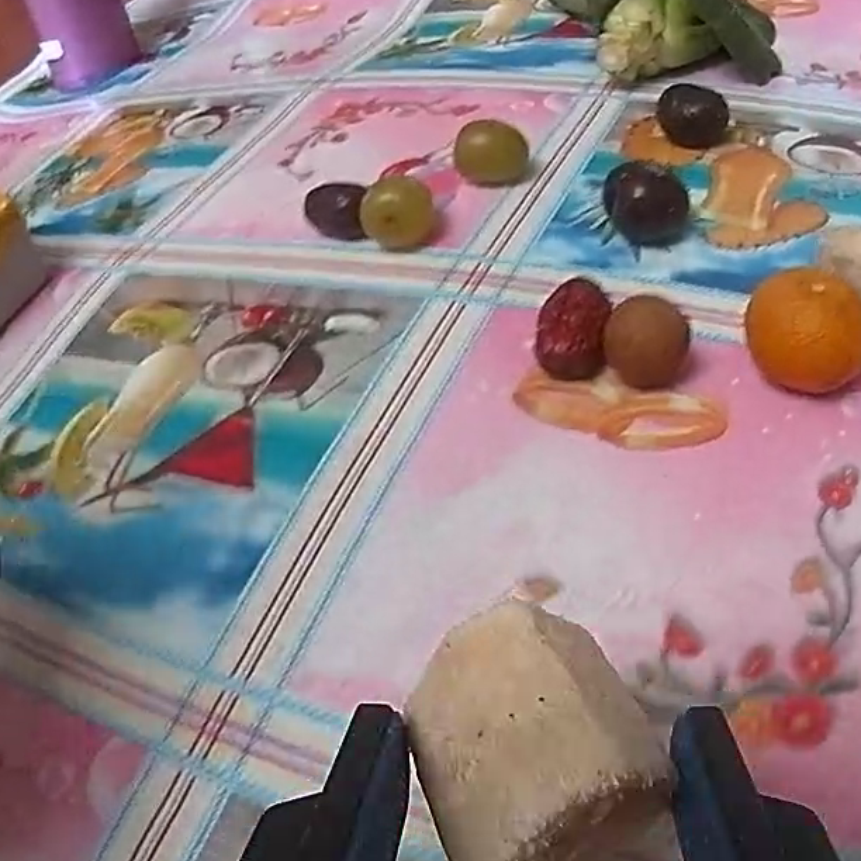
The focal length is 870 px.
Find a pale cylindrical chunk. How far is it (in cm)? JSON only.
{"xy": [535, 747], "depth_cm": 10.5}
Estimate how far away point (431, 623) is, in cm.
17.8
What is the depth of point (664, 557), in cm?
18.2
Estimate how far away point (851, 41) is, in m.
0.349
